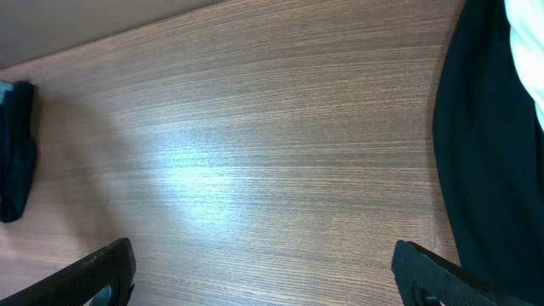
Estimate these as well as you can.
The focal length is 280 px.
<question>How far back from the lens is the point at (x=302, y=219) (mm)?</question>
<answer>~301 millimetres</answer>
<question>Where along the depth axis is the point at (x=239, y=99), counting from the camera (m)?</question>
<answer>~0.352 metres</answer>
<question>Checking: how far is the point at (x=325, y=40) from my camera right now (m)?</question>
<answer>~0.319 metres</answer>
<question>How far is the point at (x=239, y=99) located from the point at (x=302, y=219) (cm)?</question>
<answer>~16.7 centimetres</answer>
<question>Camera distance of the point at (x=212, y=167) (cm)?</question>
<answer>~35.3 centimetres</answer>
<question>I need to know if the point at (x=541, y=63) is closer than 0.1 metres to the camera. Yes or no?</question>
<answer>No</answer>
